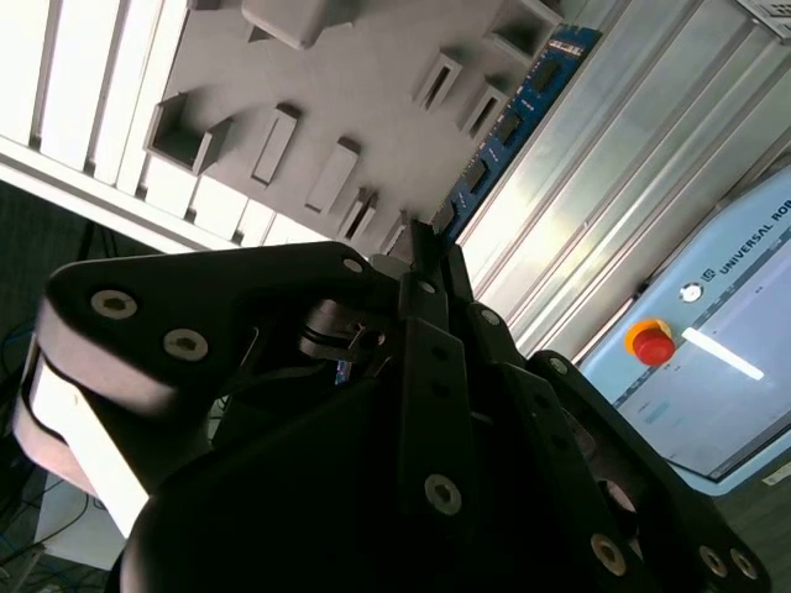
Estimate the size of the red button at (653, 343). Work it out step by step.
True size: about 2.9 cm
Edge pixels: (653, 329), (653, 365)
Size in pixels = 365 - 329 = 36 px
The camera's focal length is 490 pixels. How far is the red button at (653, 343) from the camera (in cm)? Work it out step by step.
Depth = focal length * true size / size in pixels = 490 * 2.9 / 36 = 39.5 cm
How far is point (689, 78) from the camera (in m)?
0.325
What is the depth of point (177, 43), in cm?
31.8
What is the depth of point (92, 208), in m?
0.381
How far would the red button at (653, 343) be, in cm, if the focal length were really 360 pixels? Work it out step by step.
Depth = focal length * true size / size in pixels = 360 * 2.9 / 36 = 29.0 cm
